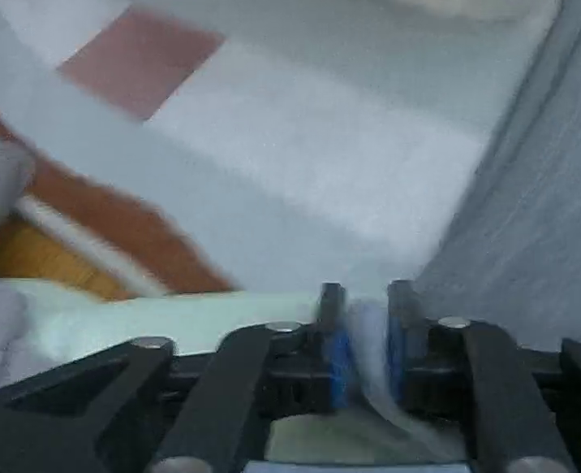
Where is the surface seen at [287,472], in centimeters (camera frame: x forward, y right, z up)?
(6.7, -0.1, -2.8)

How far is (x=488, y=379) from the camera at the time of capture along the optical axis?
3.36 inches

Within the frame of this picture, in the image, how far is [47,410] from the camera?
8.6 cm

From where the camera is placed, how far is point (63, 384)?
8.9cm

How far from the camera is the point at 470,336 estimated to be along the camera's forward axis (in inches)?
3.98

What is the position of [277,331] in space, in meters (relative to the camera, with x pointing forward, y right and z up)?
(0.108, -0.002, -0.017)

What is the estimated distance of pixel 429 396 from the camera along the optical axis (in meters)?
0.10

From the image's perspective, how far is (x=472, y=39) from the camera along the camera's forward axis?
24.9 cm

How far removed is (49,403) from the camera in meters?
0.09

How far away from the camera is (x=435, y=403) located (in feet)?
0.33

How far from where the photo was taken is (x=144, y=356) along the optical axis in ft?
0.32
